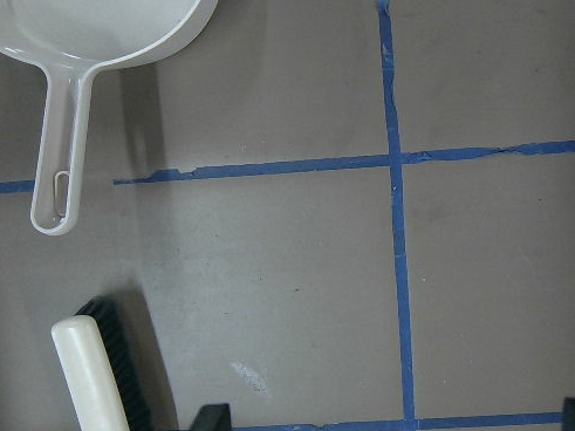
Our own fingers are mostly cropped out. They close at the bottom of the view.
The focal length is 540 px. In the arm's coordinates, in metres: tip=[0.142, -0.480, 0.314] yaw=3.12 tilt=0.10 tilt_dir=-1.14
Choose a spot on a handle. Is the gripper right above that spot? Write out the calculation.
Handle: pixel (54, 211)
Spot straight below the gripper: (383, 273)
Error right in the picture ≈ -0.245 m
Error up in the picture ≈ 0.062 m
Picture right, in the arm's axes = (cos(yaw), sin(yaw)) = (cos(3.12), sin(3.12)) = (-1.000, 0.022)
Picture up, in the arm's axes = (-sin(yaw), cos(yaw)) = (-0.022, -1.000)
Move = error right × picture right + error up × picture up = -0.245 × (-1.000, 0.022) + 0.062 × (-0.022, -1.000) = (0.244, -0.067) m
New position = tip + move = (0.142, -0.480) + (0.244, -0.067) = (0.386, -0.547) m
Distance to move = √(0.244² + (-0.067)²) = 0.253 m
Lined up (within 0.02 m)? 0.253 ≥ 0.02, so no
